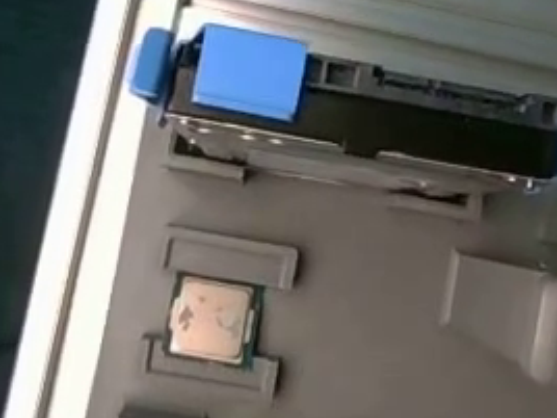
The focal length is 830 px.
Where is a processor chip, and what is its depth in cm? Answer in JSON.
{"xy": [213, 315], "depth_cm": 34.0}
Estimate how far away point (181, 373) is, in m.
0.337
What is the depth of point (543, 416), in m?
0.351
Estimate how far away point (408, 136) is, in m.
0.207
